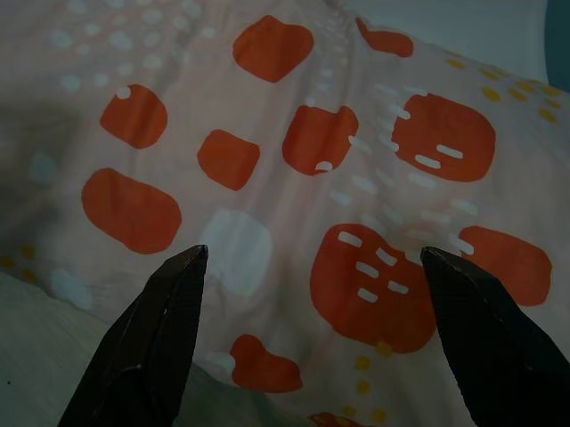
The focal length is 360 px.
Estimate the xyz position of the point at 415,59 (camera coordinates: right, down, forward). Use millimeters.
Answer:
(103, -119, 285)

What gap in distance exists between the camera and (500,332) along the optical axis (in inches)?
2.93

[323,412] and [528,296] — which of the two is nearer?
[528,296]

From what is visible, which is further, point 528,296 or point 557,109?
point 557,109

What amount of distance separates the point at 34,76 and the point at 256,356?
261 mm

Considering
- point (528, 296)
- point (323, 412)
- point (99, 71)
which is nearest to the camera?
point (528, 296)

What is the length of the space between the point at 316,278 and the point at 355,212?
4.9cm

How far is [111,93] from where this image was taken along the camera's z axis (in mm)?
264

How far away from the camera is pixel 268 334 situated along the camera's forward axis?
0.233 meters

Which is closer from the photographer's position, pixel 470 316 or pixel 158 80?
pixel 470 316

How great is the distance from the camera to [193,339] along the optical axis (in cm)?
9.6

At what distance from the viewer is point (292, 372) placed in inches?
9.26

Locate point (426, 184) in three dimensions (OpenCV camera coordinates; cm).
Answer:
(9.3, -1.6, 23.7)

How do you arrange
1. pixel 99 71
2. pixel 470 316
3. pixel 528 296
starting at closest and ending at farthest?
1. pixel 470 316
2. pixel 528 296
3. pixel 99 71

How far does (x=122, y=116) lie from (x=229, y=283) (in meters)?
0.144

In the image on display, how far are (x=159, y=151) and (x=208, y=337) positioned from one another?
13.4 centimetres

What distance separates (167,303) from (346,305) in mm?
161

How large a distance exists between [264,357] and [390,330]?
0.084m

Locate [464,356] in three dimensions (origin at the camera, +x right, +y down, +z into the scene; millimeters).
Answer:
(43, 36, 87)

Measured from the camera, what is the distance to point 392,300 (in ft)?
0.723

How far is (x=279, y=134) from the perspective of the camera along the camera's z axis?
25.1cm

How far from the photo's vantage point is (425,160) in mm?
243

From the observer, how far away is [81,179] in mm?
260
